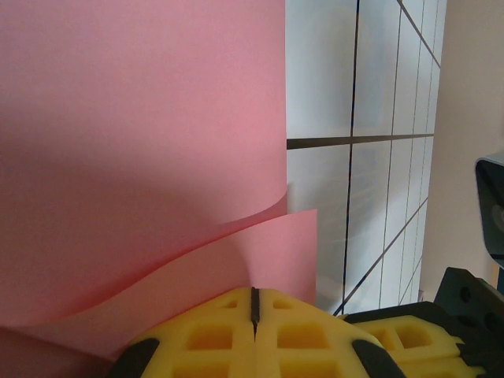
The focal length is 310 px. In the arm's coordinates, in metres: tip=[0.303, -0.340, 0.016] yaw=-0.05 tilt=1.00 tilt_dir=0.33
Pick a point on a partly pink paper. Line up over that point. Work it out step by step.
Partly pink paper: pixel (272, 253)
Where the gripper would land: (233, 296)
Offset right in the picture ≈ 0.021 m
Offset up in the picture ≈ 0.008 m
Picture right, in the arm's axes = (cos(yaw), sin(yaw)) = (cos(-0.05), sin(-0.05)) = (0.999, -0.050)
Picture up, in the arm's axes = (-sin(yaw), cos(yaw)) = (0.050, 0.999)
Move = offset right · picture right + offset up · picture up = 0.021 · (0.999, -0.050) + 0.008 · (0.050, 0.999) = (0.021, 0.007) m
Goal = tip + move = (0.303, -0.340) + (0.021, 0.007) = (0.324, -0.333) m
Length of the move = √(0.021² + 0.007²) = 0.022 m
Already lined up (within 0.02 m)? 0.022 ≥ 0.02, so no
